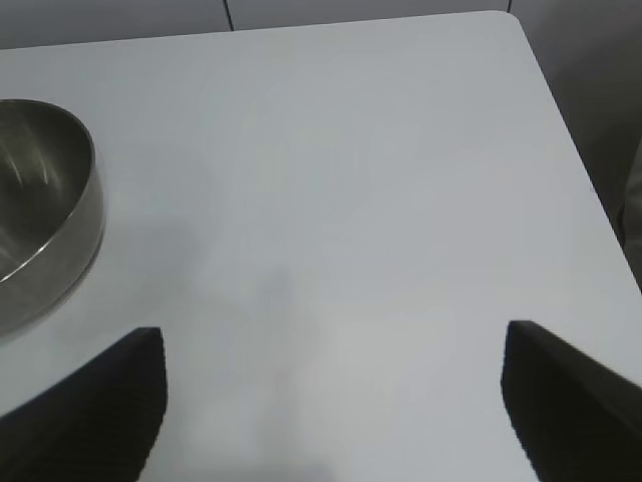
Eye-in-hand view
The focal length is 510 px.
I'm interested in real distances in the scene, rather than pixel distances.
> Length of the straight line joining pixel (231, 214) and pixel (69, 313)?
roughly 5.4 inches
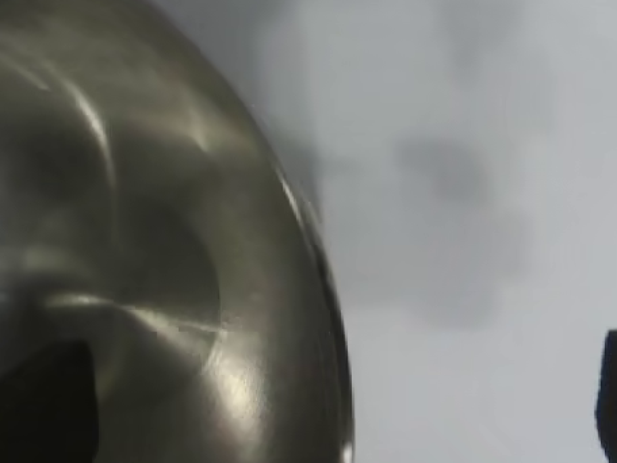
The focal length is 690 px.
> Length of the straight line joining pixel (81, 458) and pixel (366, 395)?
roughly 4.3 inches
